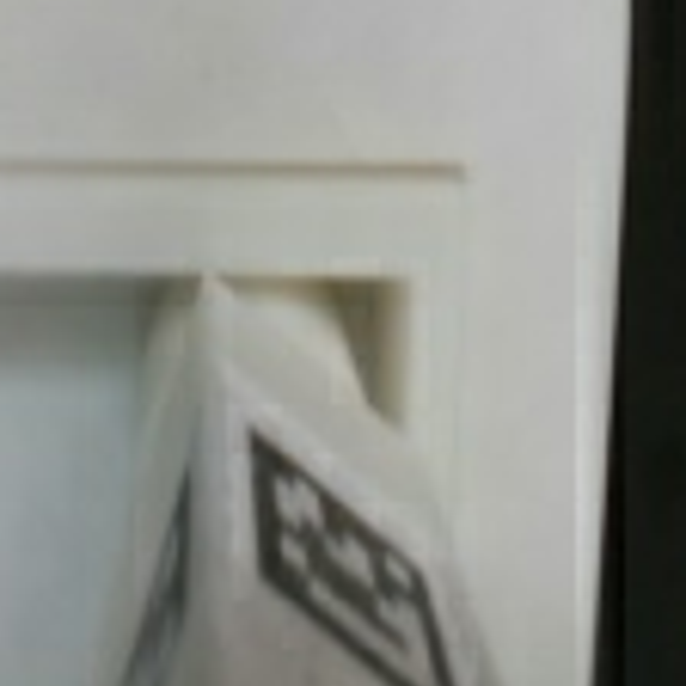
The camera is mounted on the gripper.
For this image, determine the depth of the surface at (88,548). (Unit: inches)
5.8 inches.
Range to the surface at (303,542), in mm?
88 millimeters.
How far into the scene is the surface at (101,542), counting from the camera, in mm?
148 millimeters.
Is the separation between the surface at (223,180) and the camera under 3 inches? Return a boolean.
False
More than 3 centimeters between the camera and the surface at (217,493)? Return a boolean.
True
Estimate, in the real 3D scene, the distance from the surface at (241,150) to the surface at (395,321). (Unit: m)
0.024 meters.
